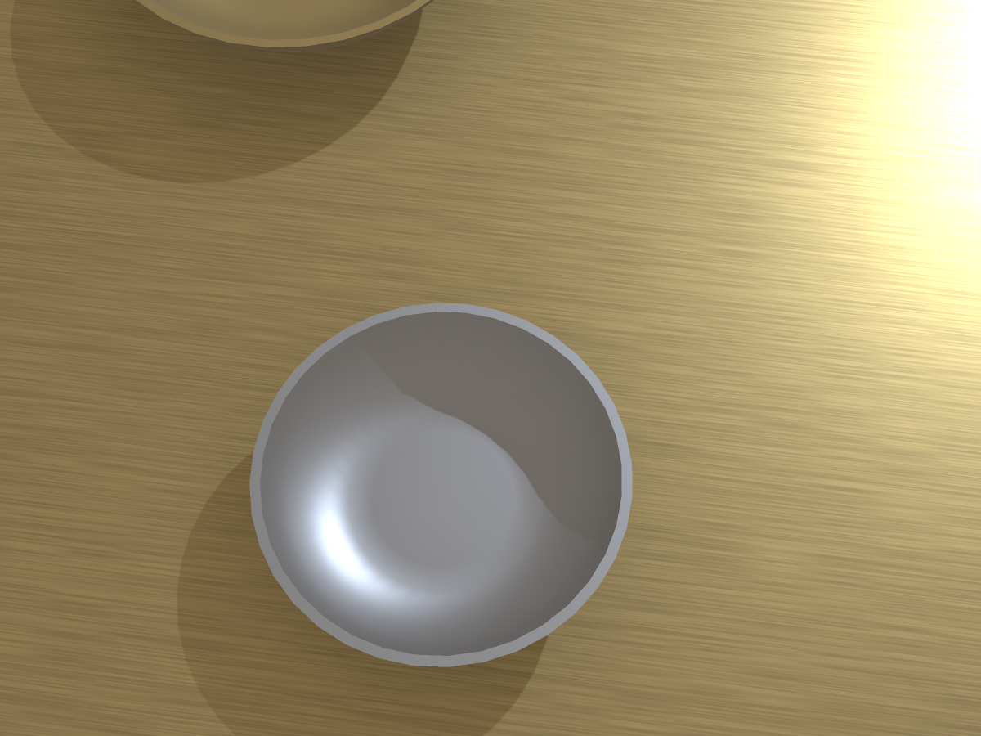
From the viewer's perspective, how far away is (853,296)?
0.414m

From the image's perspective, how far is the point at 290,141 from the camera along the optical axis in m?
0.439

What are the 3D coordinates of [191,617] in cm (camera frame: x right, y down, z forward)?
(-8.8, 7.4, 37.1)

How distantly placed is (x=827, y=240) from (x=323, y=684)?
0.218 m

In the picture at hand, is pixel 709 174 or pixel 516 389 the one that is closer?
pixel 516 389

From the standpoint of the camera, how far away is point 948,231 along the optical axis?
1.392 feet

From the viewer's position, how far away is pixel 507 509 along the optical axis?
380 mm

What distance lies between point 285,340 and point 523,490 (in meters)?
0.092

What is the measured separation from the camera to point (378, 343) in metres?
0.386

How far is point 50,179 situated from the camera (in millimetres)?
432

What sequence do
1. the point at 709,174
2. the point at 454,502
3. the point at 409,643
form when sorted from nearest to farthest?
the point at 409,643 → the point at 454,502 → the point at 709,174

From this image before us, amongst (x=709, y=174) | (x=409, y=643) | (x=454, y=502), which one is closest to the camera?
(x=409, y=643)

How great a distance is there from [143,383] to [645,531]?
0.541ft

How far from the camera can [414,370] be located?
0.393 meters

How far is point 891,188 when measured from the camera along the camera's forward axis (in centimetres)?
43.1

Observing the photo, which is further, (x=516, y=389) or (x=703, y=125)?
(x=703, y=125)

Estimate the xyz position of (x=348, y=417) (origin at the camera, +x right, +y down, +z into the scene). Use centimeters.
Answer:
(-4.4, 1.5, 38.8)

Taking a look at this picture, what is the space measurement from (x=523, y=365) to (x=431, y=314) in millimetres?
33

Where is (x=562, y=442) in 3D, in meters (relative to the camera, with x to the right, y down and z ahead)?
(0.022, 0.023, 0.384)

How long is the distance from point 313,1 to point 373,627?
233 mm

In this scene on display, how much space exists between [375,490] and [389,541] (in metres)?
0.017

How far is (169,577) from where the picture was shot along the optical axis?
0.376 m
